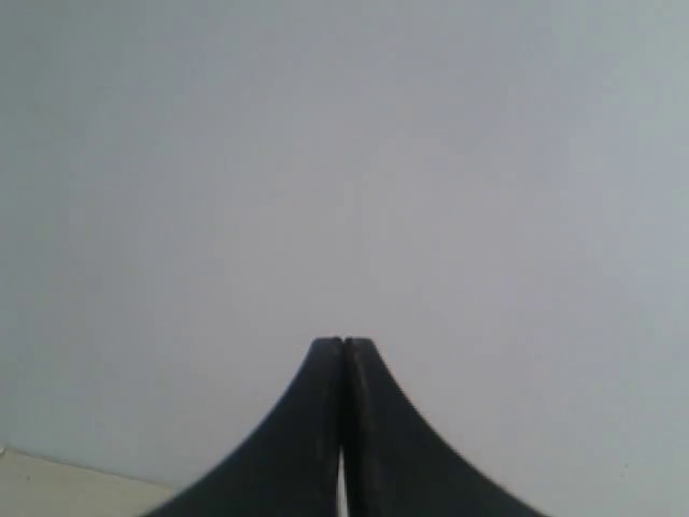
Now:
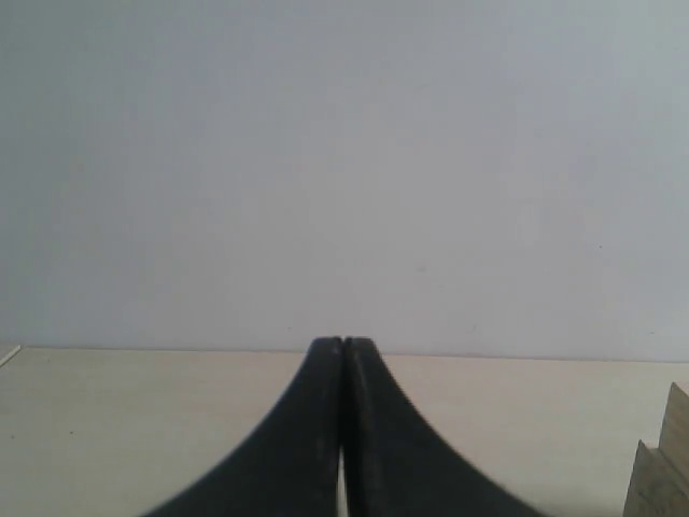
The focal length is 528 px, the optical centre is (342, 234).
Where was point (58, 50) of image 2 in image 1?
[104, 154]
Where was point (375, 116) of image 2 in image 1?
[415, 277]
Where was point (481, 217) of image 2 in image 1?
[509, 397]
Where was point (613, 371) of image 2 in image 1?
out of view
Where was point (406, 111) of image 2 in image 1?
[449, 278]
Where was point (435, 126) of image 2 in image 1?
[478, 299]
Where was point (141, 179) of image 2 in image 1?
[161, 291]
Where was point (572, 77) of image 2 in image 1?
[635, 279]
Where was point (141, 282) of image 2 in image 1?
[140, 390]
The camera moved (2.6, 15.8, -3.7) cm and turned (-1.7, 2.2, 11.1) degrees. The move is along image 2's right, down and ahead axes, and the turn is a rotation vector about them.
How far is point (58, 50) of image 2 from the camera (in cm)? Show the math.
Match in image 1: (104, 154)
Lens distortion: small
Without the rotation = (104, 154) rotated by (1.7, -2.2, -11.1) degrees = (66, 187)
Parallax in y = 187 - 50 = 137 px
Pixels from centre = 187 - 234 = -47 px
Depth = (focal length * move down - pixels from centre * move ahead) / parallax = (528 * 15.8 - (-47) * (-3.7)) / 137 = (8342.4 - 173.9) / 137 = 8168.5 / 137 = 59.6 cm
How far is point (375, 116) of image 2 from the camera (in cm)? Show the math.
Match in image 1: (415, 277)
Lens distortion: small
Without the rotation = (415, 277) rotated by (1.7, -2.2, -11.1) degrees = (400, 248)
Parallax in y = 248 - 116 = 132 px
Pixels from centre = 248 - 234 = 14 px
Depth = (focal length * move down - pixels from centre * move ahead) / parallax = (528 * 15.8 - 14 * (-3.7)) / 132 = (8342.4 - (-51.8)) / 132 = 8394.2 / 132 = 63.6 cm
